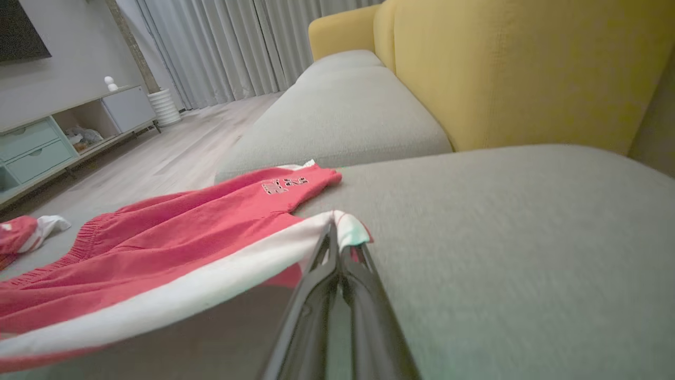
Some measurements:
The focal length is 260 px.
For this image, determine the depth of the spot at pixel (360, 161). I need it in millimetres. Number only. 549
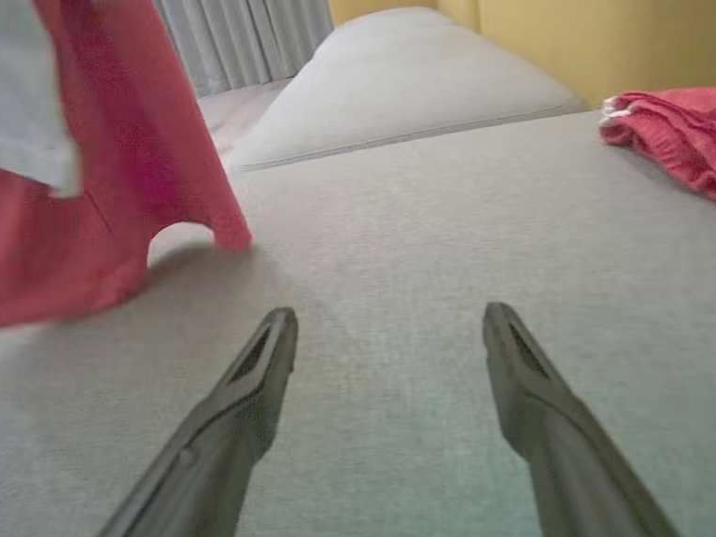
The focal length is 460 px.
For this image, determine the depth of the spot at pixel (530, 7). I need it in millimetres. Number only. 930
